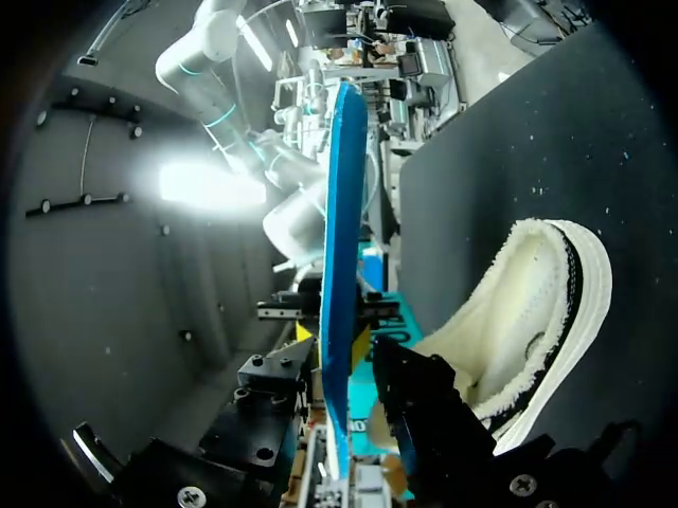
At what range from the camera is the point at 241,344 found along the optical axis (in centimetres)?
371.6

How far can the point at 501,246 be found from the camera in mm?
175

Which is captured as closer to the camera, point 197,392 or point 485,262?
point 485,262

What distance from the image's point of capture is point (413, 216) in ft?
1.700

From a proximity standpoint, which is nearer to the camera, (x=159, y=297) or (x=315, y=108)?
(x=315, y=108)

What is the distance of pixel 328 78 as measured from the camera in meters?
1.524

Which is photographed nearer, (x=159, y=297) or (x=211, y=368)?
(x=159, y=297)

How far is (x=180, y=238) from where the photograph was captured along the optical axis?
246.5 centimetres

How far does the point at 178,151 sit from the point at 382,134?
243.0cm

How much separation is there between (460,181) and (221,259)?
372.0 centimetres

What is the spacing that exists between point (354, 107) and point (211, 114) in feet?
1.823

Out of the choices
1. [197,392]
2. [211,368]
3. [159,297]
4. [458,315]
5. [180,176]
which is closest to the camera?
[458,315]

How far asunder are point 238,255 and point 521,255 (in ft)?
13.801

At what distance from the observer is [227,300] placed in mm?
3456

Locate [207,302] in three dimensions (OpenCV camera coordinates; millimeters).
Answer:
(-2059, 633, 2858)

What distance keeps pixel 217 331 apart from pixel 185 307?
0.667 m

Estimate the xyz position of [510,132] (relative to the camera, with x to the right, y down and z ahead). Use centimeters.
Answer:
(14.5, -11.2, 13.2)

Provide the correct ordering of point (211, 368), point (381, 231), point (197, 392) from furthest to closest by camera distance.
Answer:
point (211, 368) → point (197, 392) → point (381, 231)

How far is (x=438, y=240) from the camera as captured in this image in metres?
0.361

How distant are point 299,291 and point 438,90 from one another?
6.917ft

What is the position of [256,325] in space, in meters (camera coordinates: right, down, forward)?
(-1.810, 1.352, 4.233)

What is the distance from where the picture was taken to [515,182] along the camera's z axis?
0.470ft

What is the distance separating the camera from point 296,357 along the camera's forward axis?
86 millimetres
